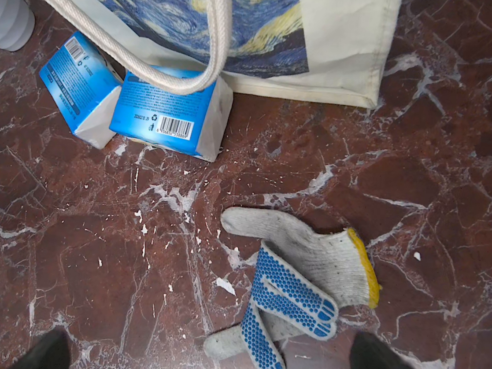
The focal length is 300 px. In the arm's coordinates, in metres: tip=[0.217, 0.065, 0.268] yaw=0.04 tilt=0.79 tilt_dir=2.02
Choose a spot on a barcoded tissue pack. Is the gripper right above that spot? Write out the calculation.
Barcoded tissue pack: at (169, 111)
Spot straight below the gripper: (293, 284)
Gap right in the image ≈ -0.124 m
Gap up in the image ≈ 0.178 m
Image right, in the arm's axes = (cos(yaw), sin(yaw)) = (cos(0.04), sin(0.04)) = (0.999, 0.040)
Image up, in the arm's axes = (-sin(yaw), cos(yaw)) = (-0.040, 0.999)
Move = gap right × image right + gap up × image up = -0.124 × (0.999, 0.040) + 0.178 × (-0.040, 0.999) = (-0.131, 0.173) m
New position = tip + move = (0.217, 0.065) + (-0.131, 0.173) = (0.086, 0.238) m
Distance to move = √((-0.131)² + 0.173²) = 0.217 m
Lined up (within 0.02 m)? 0.217 ≥ 0.02, so no
